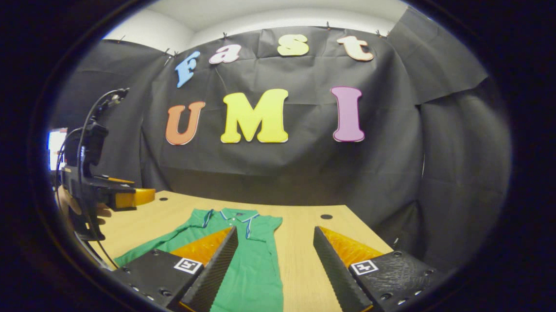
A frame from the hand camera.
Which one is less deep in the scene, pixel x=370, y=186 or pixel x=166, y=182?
Pixel x=370, y=186 is closer.
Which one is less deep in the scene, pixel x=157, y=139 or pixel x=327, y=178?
Pixel x=327, y=178 is closer.
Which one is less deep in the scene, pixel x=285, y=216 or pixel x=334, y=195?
Pixel x=285, y=216 is closer.
